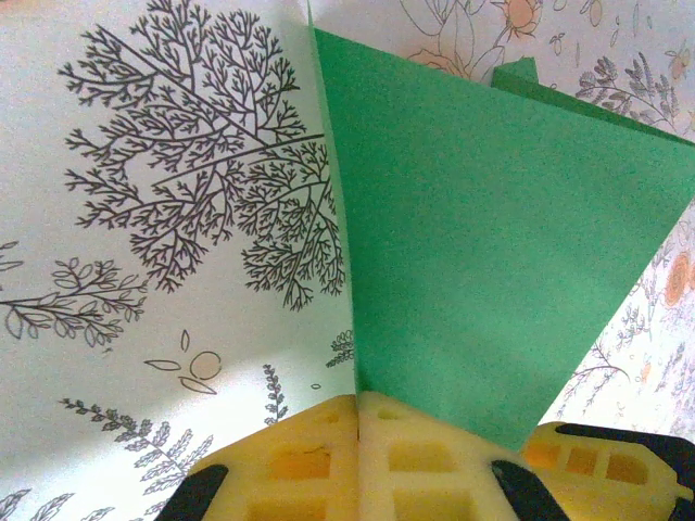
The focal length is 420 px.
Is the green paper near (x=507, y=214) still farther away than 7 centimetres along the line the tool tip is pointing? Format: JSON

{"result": false}

